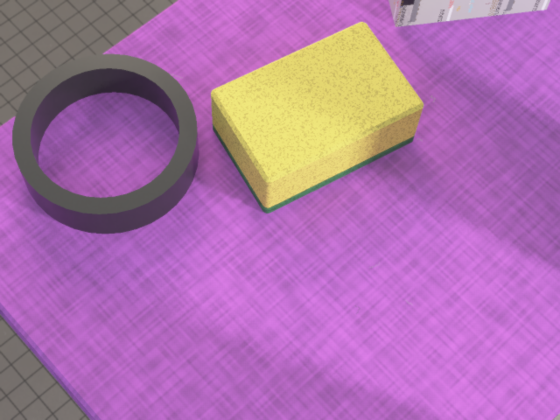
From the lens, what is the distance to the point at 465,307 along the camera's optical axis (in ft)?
1.73

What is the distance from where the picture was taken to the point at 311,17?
0.60 m

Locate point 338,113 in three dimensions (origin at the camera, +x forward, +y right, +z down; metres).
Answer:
(0.529, 0.029, -0.049)

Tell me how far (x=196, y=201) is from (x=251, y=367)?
9.4 cm

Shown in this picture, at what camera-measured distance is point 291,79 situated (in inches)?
21.12

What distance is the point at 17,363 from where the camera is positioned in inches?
53.92

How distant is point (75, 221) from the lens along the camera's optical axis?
0.53 meters

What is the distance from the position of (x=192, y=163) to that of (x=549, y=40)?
0.726 ft

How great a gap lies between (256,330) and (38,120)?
0.523ft

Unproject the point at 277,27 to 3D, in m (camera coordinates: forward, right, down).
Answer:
(0.596, -0.001, -0.104)

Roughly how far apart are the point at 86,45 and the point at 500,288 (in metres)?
1.16

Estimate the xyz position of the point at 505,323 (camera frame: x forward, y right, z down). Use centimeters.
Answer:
(52.4, 11.3, 5.7)

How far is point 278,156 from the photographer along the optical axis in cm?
51.7

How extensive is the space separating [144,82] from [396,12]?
148mm

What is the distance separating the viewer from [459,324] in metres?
0.52

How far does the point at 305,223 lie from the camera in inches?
21.42

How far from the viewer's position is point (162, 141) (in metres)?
0.56

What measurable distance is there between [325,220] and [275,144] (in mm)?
53

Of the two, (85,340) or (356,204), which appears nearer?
(85,340)
